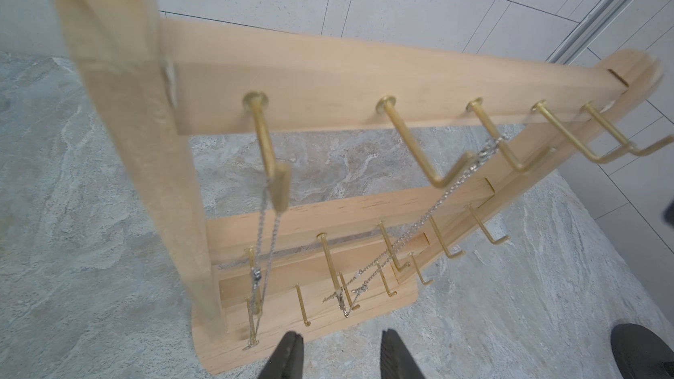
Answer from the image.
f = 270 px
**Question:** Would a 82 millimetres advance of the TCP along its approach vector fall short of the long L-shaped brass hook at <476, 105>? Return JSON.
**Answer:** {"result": false}

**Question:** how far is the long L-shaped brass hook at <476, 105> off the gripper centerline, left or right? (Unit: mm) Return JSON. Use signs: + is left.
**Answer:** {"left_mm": -51}

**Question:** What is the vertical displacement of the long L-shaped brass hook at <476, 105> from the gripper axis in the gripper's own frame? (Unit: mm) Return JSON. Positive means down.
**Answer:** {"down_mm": -66}

